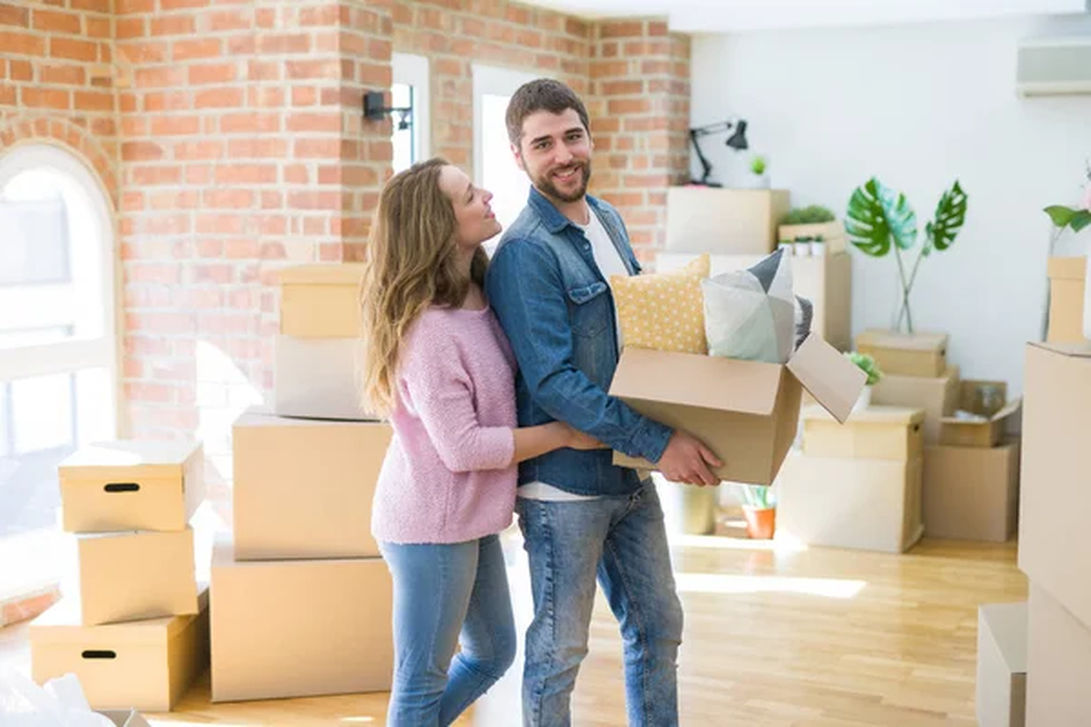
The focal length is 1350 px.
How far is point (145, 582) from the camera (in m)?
3.580
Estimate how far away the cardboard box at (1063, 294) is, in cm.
357.8
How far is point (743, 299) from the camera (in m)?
2.311
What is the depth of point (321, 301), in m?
3.527
